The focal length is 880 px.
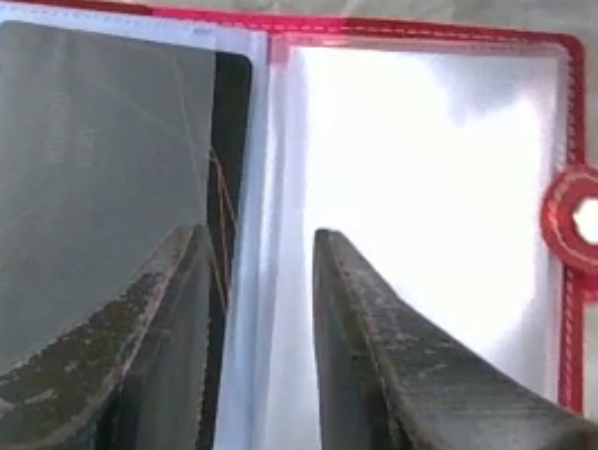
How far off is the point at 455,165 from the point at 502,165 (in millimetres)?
11

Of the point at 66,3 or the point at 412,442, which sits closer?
the point at 412,442

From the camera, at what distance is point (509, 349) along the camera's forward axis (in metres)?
0.202

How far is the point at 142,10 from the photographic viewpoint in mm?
189

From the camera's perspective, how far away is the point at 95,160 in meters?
0.179

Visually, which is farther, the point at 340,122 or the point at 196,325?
the point at 340,122

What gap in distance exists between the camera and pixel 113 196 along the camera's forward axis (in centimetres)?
18.0

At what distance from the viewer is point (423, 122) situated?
0.638 feet

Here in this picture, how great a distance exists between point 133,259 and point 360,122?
2.24 inches

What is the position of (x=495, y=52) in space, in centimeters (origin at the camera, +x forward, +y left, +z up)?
(19.6, -4.4, 3.9)

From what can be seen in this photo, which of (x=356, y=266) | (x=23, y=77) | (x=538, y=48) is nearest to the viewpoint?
(x=356, y=266)

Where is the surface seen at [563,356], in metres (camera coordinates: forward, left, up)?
(0.206, -0.060, -0.030)

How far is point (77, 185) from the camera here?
17.8 cm

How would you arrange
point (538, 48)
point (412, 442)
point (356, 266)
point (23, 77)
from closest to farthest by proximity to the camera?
point (412, 442), point (356, 266), point (23, 77), point (538, 48)

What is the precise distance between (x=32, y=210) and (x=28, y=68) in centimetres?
2.9

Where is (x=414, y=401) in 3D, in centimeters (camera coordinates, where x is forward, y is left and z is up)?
(8.3, -1.1, -1.6)

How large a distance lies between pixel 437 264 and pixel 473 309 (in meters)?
0.013

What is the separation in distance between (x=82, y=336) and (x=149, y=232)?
0.285 feet

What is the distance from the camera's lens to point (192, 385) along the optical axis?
0.127 meters

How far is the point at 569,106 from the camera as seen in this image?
202 millimetres

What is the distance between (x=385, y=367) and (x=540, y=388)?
0.388 feet

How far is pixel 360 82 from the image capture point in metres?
0.192

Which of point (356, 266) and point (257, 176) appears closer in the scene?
point (356, 266)
